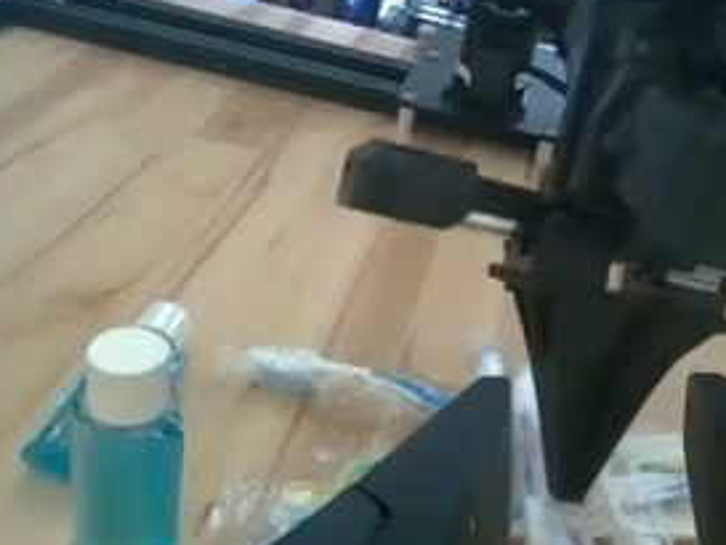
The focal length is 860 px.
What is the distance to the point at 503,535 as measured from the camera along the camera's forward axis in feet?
0.297

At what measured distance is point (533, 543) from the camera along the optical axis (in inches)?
13.04

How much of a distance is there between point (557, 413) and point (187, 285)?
236 mm

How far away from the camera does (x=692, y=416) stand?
0.319 feet

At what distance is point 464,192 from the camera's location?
0.785ft

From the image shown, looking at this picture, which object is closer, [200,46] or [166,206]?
[166,206]

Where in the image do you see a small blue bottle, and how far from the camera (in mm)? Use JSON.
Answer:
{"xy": [128, 447], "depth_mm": 277}

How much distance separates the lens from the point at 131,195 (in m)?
0.519

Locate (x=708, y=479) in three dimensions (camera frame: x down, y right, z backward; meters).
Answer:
(0.023, 0.038, -0.090)

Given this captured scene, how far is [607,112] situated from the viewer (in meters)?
0.238

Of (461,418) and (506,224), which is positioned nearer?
(461,418)

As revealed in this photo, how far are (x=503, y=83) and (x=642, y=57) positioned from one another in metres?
0.404

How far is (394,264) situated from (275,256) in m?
0.065

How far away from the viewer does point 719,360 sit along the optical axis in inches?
17.71

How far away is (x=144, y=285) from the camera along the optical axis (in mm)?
448

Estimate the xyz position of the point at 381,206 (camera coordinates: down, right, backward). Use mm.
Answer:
(-18, 6, -237)

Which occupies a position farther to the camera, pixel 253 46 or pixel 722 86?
pixel 253 46

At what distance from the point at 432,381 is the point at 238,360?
89 millimetres
